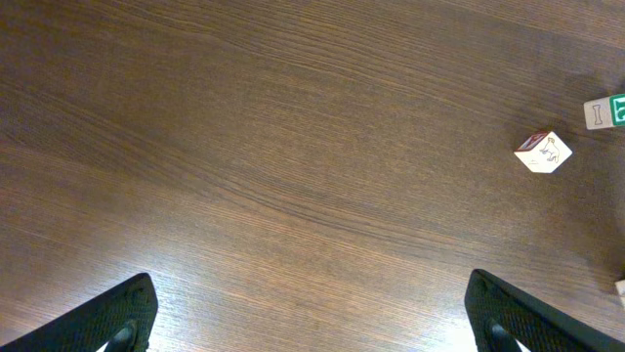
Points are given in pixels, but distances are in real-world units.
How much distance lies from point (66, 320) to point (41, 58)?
0.433 metres

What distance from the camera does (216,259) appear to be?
363mm

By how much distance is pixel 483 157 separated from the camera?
1.135ft

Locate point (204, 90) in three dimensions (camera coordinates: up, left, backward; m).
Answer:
(0.097, 0.123, -0.357)

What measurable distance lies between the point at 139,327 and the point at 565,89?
43.1 centimetres

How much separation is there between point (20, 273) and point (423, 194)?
18.92 inches

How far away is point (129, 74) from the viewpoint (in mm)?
360

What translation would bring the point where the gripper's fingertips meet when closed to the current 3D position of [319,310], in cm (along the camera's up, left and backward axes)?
(-11.8, -0.8, -26.4)

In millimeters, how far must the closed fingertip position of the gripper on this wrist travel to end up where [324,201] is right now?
260

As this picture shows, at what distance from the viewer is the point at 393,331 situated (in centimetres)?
35.7

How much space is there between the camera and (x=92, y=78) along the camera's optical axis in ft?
1.189

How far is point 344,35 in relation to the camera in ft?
1.143

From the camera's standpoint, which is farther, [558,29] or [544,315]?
[558,29]

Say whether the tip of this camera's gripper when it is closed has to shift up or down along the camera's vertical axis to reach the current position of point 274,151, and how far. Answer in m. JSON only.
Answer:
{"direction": "up", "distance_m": 0.062}

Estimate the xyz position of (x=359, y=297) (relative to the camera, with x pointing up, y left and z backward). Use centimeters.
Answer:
(-13.6, -5.2, -35.7)

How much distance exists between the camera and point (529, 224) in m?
0.346

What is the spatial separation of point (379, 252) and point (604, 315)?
0.836 ft

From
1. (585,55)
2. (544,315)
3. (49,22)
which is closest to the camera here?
(544,315)

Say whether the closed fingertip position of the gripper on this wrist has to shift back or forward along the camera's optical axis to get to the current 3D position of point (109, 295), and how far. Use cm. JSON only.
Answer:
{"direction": "back", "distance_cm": 1.9}

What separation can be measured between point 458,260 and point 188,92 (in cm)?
35.6

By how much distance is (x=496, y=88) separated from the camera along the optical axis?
0.343m

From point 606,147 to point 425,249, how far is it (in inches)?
8.83

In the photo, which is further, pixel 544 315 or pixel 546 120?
pixel 546 120

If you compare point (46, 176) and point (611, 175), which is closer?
point (611, 175)

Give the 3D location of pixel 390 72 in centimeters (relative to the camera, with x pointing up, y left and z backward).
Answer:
(11.4, -8.4, -34.7)

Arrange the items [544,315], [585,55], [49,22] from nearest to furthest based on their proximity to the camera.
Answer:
[544,315] < [585,55] < [49,22]

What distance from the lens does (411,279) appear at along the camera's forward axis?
35.4 cm
